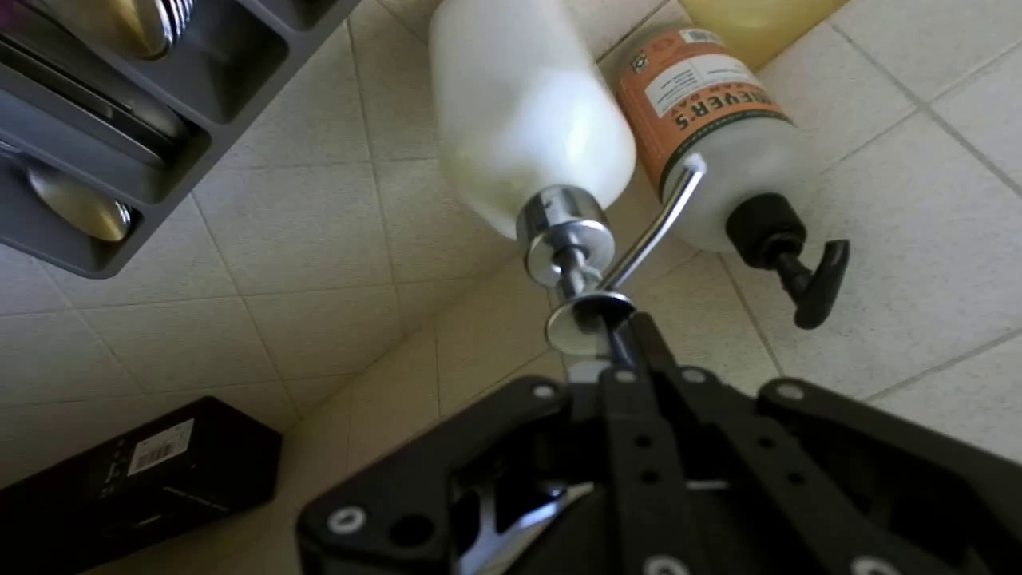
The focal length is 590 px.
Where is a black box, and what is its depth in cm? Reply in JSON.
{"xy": [186, 469], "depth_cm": 45.2}
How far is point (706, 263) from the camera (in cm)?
30.8
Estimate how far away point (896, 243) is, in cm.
24.7
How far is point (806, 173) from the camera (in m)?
0.25
